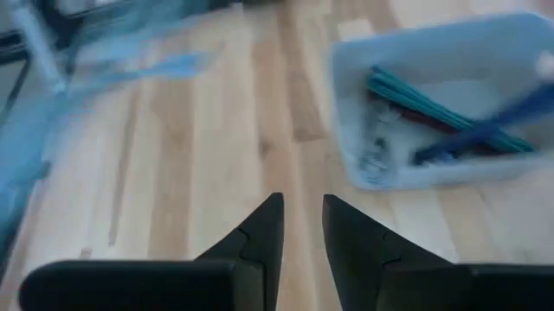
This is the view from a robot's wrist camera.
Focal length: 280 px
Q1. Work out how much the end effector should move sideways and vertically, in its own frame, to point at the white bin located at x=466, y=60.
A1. right: 18.5 cm; up: 4.7 cm

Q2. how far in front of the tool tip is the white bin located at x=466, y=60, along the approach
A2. 21.3 cm

